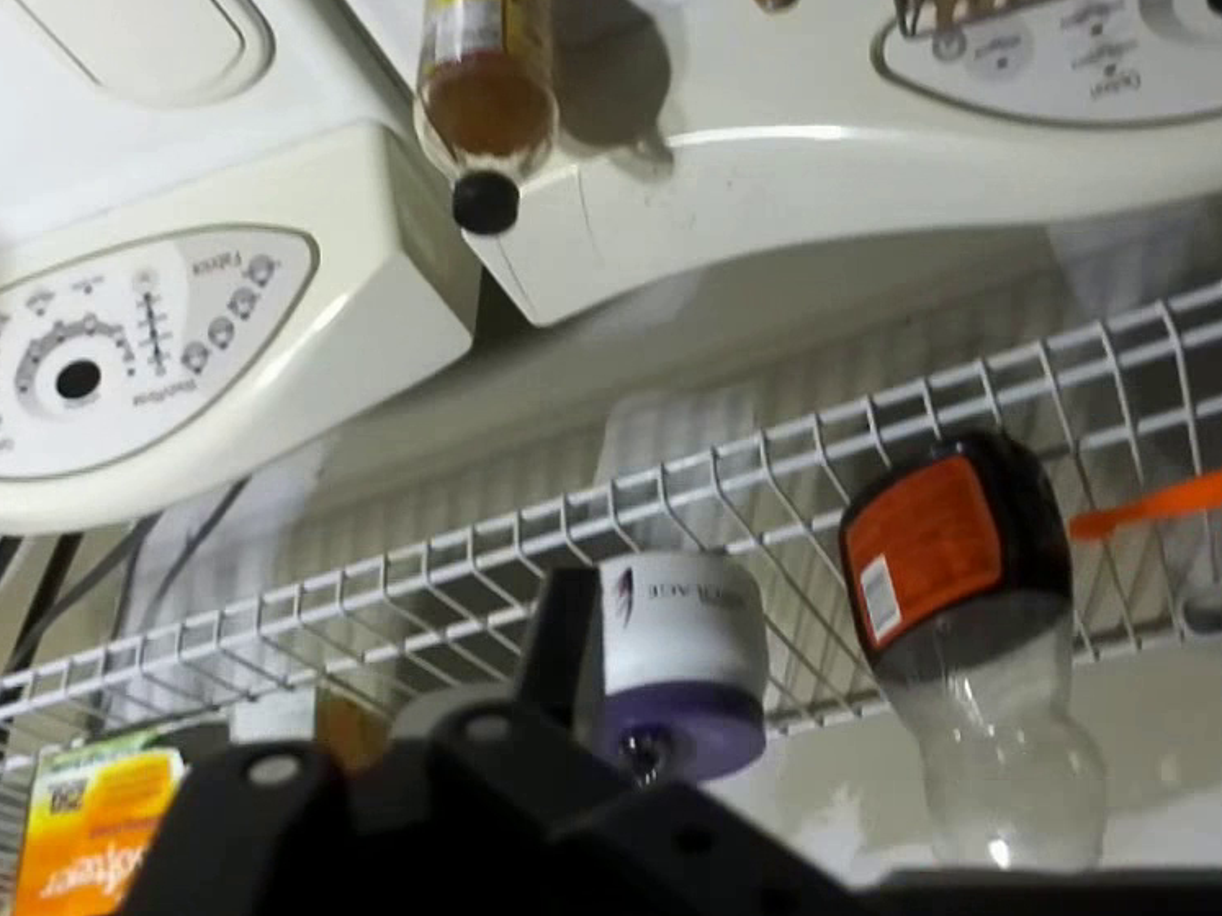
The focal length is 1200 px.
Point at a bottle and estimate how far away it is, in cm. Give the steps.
Location: (481, 90)
Edge pixels: (417, 80), (552, 80)
Size in the image = 552 - 417 = 135 px
Real size ~ 6.3 cm
Depth = focal length * real size / size in the image = 1200 * 6.3 / 135 = 56.0 cm
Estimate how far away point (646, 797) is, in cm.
9.7
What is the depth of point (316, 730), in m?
0.62
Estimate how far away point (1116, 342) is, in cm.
53.7
